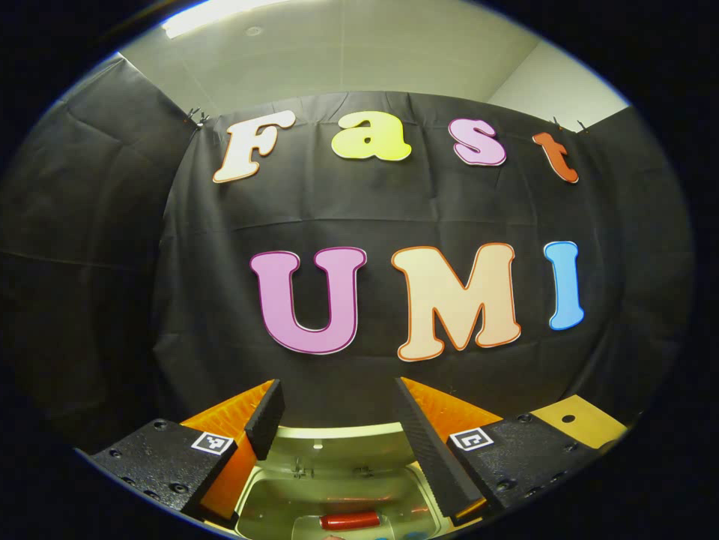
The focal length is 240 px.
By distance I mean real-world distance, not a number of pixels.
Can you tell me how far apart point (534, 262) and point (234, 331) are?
33.58 inches

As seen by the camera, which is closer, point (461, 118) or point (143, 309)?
point (143, 309)

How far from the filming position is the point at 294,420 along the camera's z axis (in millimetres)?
549

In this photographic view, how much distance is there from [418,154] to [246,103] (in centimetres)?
73.0

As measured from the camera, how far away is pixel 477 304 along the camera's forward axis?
0.528 meters

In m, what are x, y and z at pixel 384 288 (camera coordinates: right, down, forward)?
(0.058, 0.047, 0.542)

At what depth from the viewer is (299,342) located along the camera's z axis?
1.804ft

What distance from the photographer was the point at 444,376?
52.3cm

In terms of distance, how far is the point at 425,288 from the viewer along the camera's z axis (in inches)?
21.09

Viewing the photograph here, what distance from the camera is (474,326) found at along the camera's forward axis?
0.525 metres

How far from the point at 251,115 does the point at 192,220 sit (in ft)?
1.599

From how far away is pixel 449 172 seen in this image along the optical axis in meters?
0.582

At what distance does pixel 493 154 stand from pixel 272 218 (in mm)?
689

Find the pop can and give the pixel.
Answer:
(350, 520)

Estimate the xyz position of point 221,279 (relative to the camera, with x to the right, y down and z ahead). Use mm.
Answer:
(-375, 28, 574)

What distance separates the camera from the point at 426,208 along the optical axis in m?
0.567
